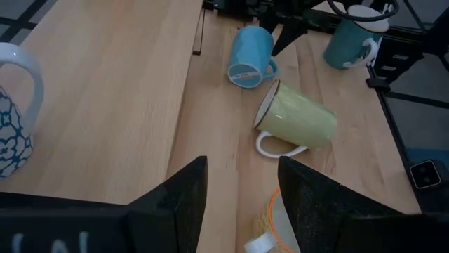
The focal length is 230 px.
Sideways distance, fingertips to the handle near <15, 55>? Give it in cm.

14.4 centimeters to the left

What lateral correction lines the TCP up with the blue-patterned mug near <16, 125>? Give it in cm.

17.1 centimeters to the left

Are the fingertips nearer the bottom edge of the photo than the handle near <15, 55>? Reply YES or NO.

YES

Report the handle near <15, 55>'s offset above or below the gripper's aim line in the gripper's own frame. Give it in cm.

5.0 centimeters up

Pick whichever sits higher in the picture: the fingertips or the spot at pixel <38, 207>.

the fingertips

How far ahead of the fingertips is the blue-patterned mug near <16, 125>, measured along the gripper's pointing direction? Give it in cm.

about 6.6 centimeters

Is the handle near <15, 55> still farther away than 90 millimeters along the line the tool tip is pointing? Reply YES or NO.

NO

